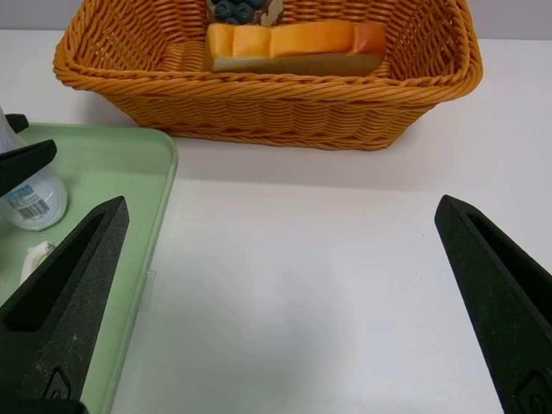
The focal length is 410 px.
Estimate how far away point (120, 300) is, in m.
0.276
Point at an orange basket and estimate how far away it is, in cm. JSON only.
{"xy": [130, 47], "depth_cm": 36.9}
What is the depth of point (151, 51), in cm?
39.5
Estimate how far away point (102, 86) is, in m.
0.273
